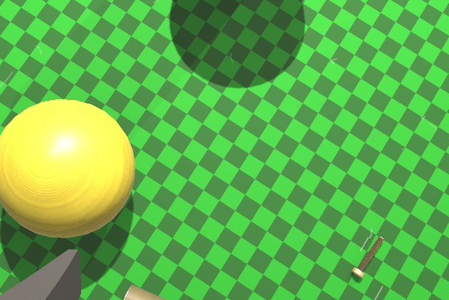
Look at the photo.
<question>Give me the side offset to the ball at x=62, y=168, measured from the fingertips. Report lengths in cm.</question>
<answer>7.0 to the left</answer>
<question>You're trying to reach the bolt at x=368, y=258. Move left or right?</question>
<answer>right</answer>
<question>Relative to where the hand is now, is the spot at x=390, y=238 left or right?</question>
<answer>right</answer>
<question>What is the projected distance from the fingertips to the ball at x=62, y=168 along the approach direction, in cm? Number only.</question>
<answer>5.6</answer>
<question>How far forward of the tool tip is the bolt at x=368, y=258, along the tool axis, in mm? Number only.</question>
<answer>96</answer>
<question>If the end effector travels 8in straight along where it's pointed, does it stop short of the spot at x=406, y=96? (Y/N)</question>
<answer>N</answer>
